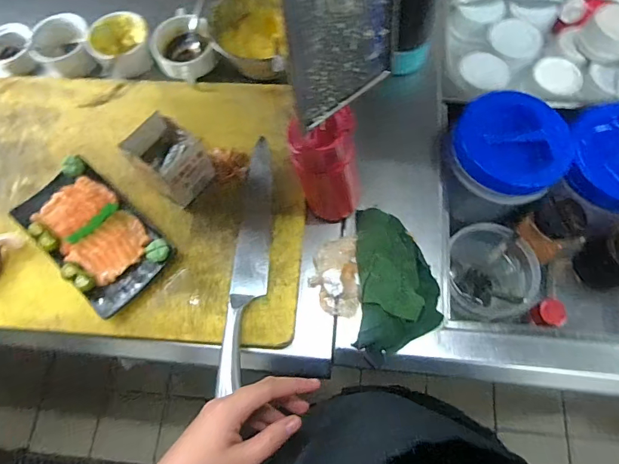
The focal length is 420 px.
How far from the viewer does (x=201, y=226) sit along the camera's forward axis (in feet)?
1.881

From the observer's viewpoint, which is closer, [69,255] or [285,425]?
[285,425]

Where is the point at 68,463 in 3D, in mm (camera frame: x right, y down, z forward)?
(-787, 754, 1359)

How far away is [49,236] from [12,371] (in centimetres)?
117.3

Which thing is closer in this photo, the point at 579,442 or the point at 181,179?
the point at 181,179

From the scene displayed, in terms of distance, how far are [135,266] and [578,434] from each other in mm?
1317

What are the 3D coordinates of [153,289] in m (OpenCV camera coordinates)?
(-0.205, 0.075, 0.547)

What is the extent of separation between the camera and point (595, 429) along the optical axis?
119.0 cm

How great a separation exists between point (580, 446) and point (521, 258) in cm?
91.3

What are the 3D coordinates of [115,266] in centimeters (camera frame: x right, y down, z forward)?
(-25.0, 4.4, 53.5)

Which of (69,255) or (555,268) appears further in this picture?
(555,268)

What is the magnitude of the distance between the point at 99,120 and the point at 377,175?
44.0cm

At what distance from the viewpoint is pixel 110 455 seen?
133.7 centimetres

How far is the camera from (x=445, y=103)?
0.651m

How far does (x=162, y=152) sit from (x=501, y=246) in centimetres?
52.9

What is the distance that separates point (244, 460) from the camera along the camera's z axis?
0.328 meters

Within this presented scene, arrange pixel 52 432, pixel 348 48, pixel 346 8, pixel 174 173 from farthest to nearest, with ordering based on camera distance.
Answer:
pixel 52 432 → pixel 174 173 → pixel 348 48 → pixel 346 8

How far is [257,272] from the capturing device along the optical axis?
541 mm

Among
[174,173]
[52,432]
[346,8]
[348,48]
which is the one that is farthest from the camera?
[52,432]

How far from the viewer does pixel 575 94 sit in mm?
694

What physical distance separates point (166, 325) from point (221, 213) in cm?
16.4

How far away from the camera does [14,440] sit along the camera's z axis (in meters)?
1.361

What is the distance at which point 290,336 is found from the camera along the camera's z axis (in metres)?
0.524
